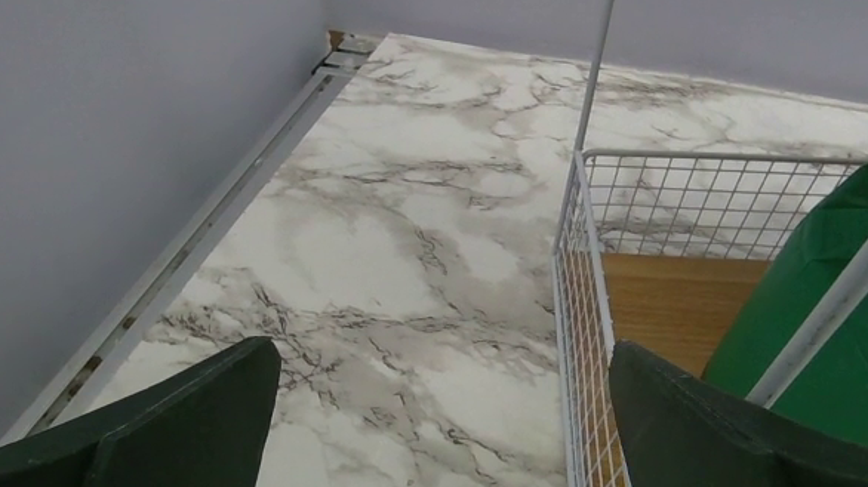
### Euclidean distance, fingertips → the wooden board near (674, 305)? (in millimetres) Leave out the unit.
211

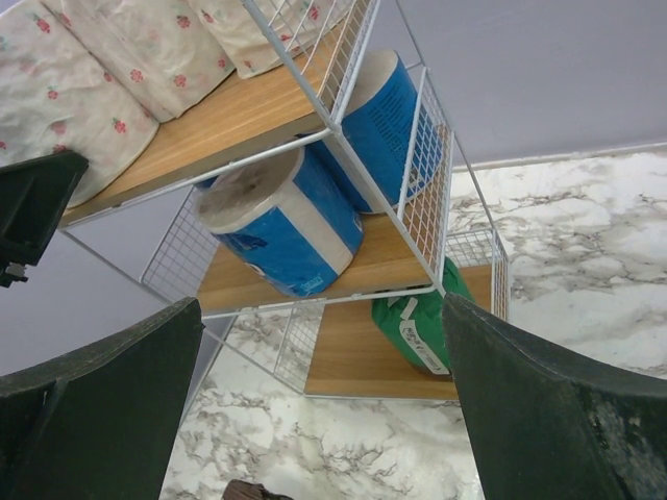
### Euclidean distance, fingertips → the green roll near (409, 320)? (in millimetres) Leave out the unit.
307

